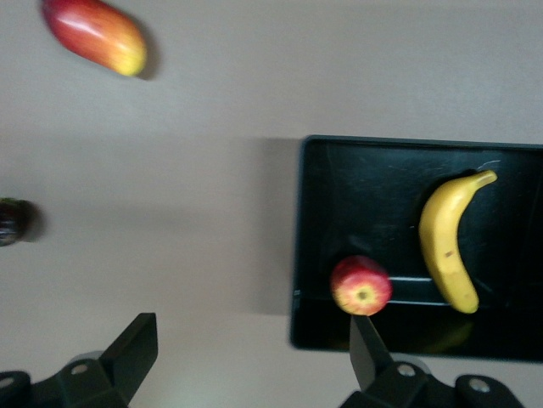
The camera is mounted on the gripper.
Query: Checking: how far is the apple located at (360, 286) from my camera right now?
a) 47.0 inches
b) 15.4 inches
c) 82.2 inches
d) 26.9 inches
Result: b)
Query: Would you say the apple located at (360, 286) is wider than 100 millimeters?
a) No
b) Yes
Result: a)
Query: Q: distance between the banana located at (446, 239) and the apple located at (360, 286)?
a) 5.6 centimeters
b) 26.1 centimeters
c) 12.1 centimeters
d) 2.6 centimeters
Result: c)
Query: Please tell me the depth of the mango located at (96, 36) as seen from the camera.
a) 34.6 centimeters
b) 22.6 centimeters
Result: a)
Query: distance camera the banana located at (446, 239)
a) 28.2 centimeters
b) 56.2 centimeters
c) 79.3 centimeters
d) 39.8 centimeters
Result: d)
